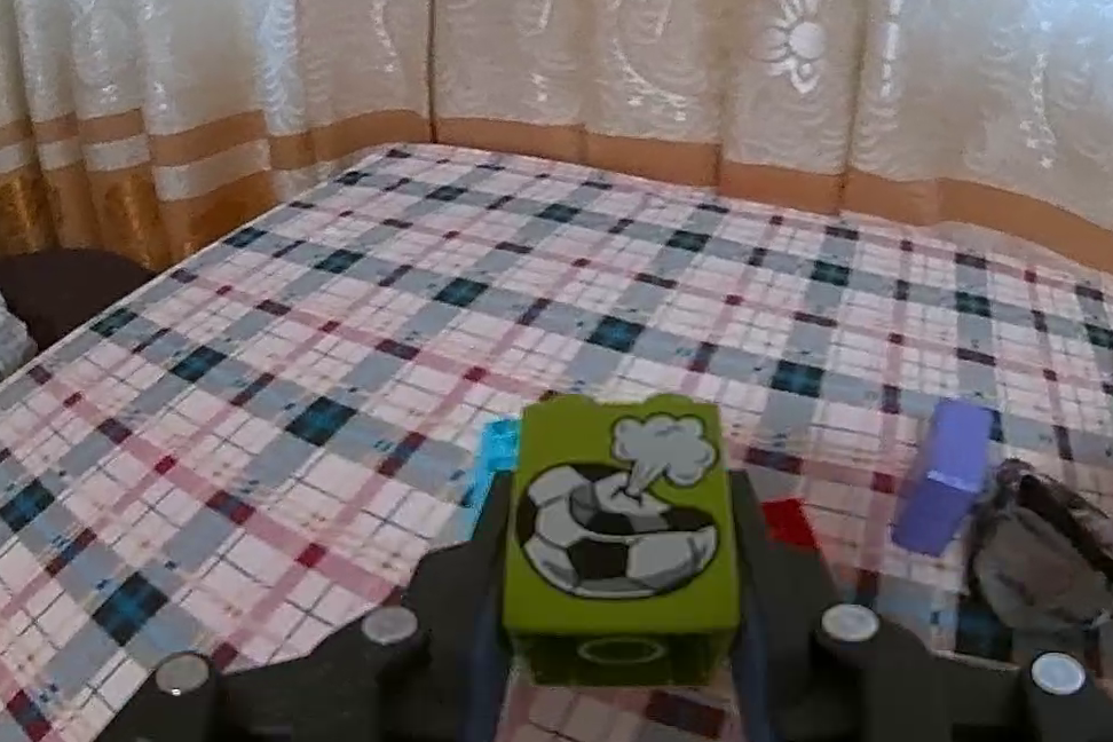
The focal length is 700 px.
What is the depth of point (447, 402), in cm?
27.0
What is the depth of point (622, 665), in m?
0.10
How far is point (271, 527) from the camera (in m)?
0.21
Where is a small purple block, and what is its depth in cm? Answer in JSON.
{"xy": [946, 475], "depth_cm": 19.0}
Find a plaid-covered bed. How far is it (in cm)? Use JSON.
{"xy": [320, 404], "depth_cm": 26.3}
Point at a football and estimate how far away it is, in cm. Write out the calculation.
Position in the image: (620, 542)
Edges: (507, 541), (736, 541)
Size in pixels = 736 − 507 = 229 px
True size ≈ 3.1 cm
Distance = focal length × true size ÷ size in pixels = 700 × 3.1 ÷ 229 = 9.5 cm
